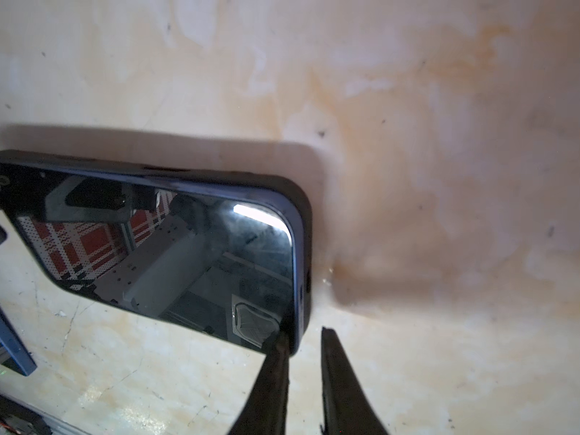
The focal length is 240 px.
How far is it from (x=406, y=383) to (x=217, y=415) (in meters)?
0.15

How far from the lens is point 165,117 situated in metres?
0.09

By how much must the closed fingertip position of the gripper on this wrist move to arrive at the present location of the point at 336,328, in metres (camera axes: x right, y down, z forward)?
(0.016, -0.001, 0.015)

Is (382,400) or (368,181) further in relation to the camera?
(382,400)

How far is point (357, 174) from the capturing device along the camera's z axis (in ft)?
0.25

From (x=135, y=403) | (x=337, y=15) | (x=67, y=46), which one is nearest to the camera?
(x=337, y=15)

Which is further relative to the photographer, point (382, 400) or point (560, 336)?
point (382, 400)

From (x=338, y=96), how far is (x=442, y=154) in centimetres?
3.3

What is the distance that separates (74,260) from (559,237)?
18.9 cm

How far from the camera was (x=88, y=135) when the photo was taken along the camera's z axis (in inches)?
4.00

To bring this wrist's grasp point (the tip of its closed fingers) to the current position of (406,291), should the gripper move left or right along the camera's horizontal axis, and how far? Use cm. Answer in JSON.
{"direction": "right", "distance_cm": 3.9}

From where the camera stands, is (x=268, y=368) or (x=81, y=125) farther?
(x=81, y=125)

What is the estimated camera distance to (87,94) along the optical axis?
9.3cm

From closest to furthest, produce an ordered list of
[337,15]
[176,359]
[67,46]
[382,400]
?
[337,15] < [67,46] < [382,400] < [176,359]

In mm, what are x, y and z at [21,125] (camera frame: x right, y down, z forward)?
(-114, -37, 111)

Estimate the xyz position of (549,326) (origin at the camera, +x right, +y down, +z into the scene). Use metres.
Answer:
(0.090, 0.035, 0.079)

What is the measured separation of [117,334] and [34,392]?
24.7 centimetres

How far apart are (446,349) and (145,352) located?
0.19 metres

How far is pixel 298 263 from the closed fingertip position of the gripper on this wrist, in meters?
0.04

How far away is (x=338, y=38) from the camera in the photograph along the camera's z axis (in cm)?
6.1

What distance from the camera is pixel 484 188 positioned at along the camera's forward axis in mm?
66

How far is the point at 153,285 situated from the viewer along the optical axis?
11.3 cm

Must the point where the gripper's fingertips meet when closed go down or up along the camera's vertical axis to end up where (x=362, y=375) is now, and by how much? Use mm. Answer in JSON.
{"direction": "down", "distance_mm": 25}

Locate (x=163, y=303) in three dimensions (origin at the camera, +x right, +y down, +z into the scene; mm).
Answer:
(-57, 37, 116)

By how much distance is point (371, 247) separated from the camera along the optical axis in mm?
86

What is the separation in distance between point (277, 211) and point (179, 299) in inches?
2.60

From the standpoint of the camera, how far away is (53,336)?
0.21 m
